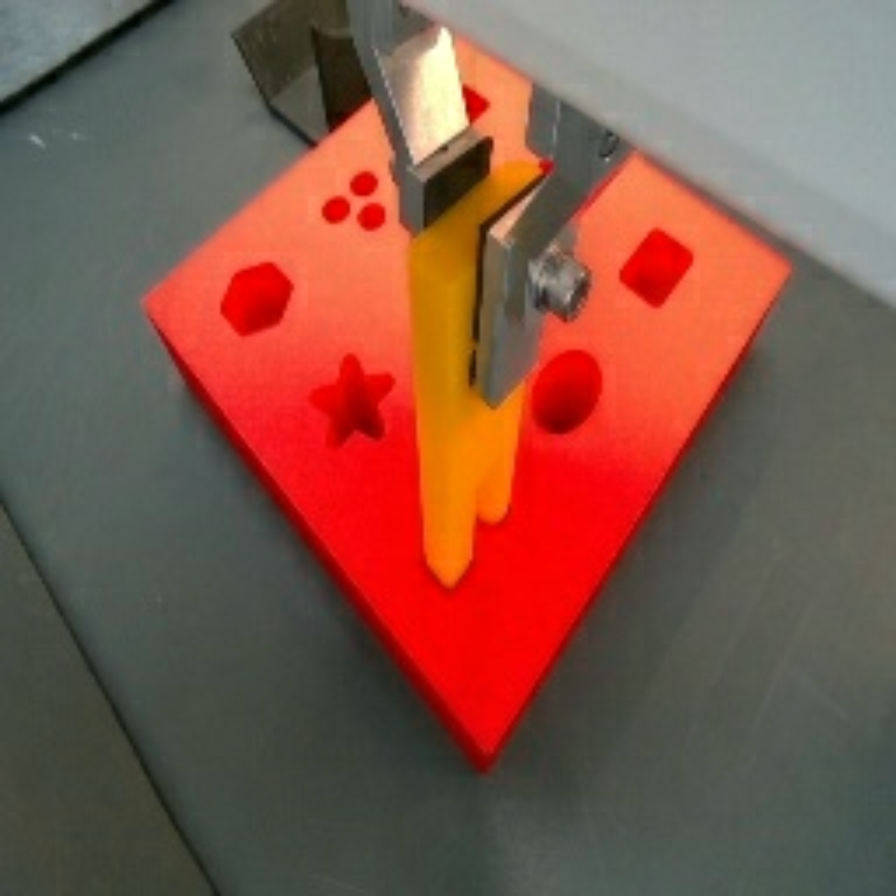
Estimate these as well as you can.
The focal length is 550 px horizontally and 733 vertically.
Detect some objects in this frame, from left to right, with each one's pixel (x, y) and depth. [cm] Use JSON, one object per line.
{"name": "red shape sorter board", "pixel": [292, 323], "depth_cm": 26.1}
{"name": "dark metal bracket", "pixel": [302, 61], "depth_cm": 40.3}

